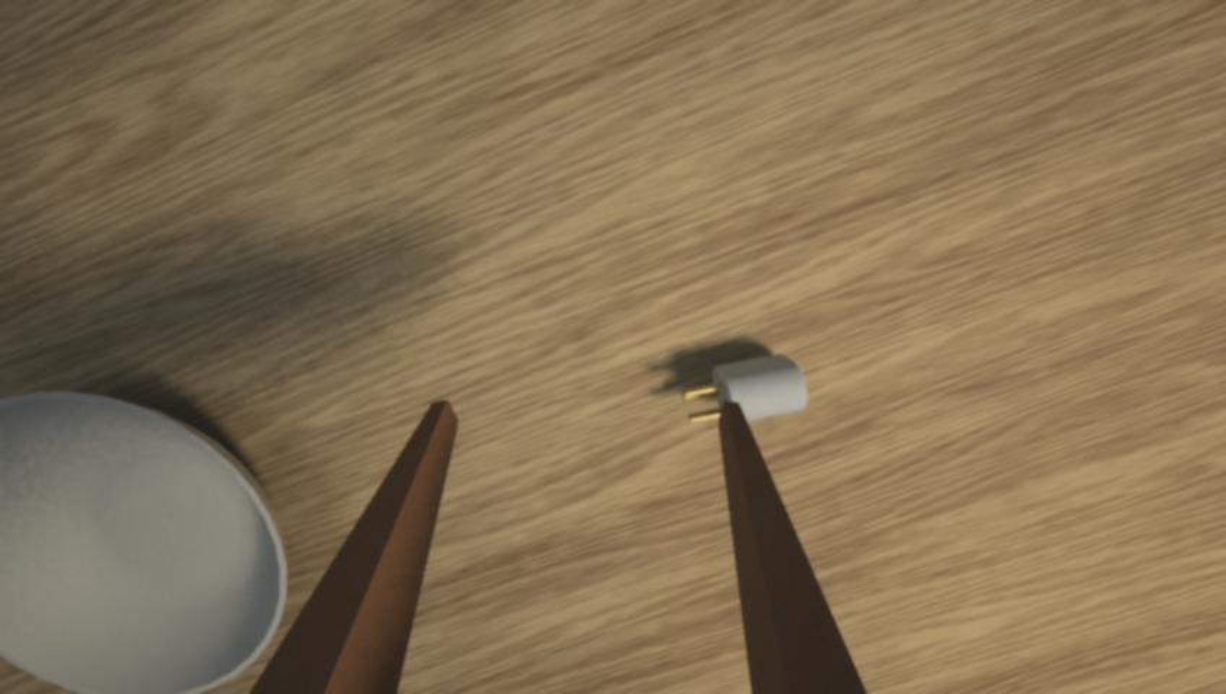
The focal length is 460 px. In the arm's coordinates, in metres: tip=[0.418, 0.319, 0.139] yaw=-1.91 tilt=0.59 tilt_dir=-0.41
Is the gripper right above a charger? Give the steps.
Charger: pixel (753, 388)
Going straight down, the gripper lands at: (595, 320)
Gap right in the image: about 0.069 m
Gap up in the image: about -0.025 m
Image right, in the arm's axes = (cos(yaw), sin(yaw)) = (cos(-1.91), sin(-1.91)) = (-0.333, -0.943)
Image up, in the arm's axes = (-sin(yaw), cos(yaw)) = (0.943, -0.333)
Move = gap right * image right + gap up * image up = 0.069 * (-0.333, -0.943) + (-0.025) * (0.943, -0.333) = (-0.047, -0.057) m
New position = tip + move = (0.418, 0.319) + (-0.047, -0.057) = (0.371, 0.262) m
Distance to move = sqrt((-0.047)^2 + (-0.057)^2) = 0.074 m
Lined up (within 0.02 m)? 0.074 >= 0.02, so no
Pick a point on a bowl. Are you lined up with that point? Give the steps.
Bowl: pixel (130, 550)
Going straight down, the gripper lands at: (595, 320)
Gap right in the image: about -0.247 m
Gap up in the image: about -0.121 m
Image right, in the arm's axes = (cos(yaw), sin(yaw)) = (cos(-1.91), sin(-1.91)) = (-0.333, -0.943)
Image up, in the arm's axes = (-sin(yaw), cos(yaw)) = (0.943, -0.333)
Move = gap right * image right + gap up * image up = -0.247 * (-0.333, -0.943) + (-0.121) * (0.943, -0.333) = (-0.032, 0.273) m
New position = tip + move = (0.418, 0.319) + (-0.032, 0.273) = (0.386, 0.592) m
Distance to move = sqrt((-0.032)^2 + 0.273^2) = 0.275 m
Lined up (within 0.02 m)? 0.275 >= 0.02, so no
